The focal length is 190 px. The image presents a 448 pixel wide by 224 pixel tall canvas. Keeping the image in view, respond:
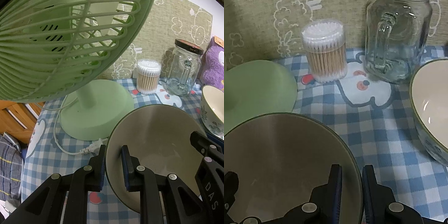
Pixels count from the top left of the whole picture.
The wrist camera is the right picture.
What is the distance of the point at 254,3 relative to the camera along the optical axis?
0.755 ft

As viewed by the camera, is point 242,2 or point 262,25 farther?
point 262,25

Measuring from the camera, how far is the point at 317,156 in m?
0.138

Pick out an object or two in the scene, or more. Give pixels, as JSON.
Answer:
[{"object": "lidded glass jar", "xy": [398, 29]}, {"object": "green fan", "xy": [235, 84]}]

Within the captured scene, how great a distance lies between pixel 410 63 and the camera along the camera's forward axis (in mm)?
219

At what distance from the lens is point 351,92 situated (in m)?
0.245

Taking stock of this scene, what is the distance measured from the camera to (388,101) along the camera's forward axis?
23.1 centimetres

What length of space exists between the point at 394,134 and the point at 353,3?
0.191 m

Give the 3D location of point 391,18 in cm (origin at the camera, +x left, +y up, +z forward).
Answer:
(-5.5, 9.8, 17.4)

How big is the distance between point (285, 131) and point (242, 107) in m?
0.114

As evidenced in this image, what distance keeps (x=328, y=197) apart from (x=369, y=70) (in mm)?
205

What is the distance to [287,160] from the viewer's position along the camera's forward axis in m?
0.151

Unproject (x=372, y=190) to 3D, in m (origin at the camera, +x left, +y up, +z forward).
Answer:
(-0.018, -0.040, 0.088)

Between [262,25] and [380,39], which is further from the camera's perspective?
[262,25]

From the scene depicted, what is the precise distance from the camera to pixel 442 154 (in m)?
0.125

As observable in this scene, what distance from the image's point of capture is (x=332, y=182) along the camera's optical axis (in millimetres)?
95

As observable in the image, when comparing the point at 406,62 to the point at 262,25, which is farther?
the point at 262,25

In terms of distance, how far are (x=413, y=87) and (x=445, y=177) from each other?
0.099 m
